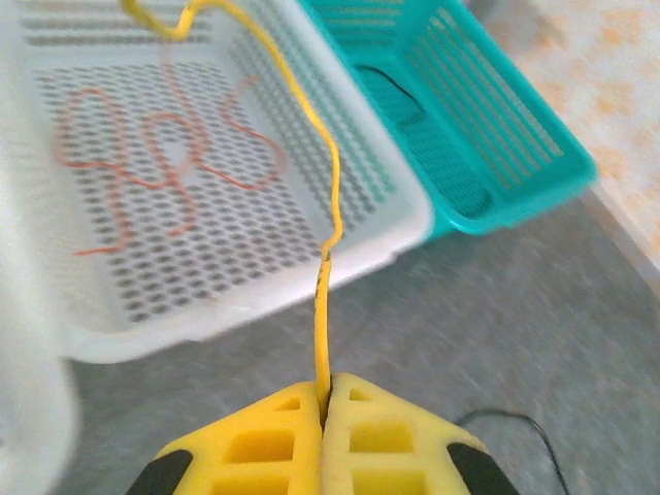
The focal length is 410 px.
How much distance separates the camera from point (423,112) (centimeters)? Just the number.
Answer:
55.0
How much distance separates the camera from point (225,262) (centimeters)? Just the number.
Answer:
33.5
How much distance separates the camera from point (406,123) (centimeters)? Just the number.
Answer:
52.4
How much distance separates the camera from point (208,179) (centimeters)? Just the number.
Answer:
36.7
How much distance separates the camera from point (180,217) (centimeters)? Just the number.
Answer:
34.0
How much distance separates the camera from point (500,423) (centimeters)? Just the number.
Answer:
36.7
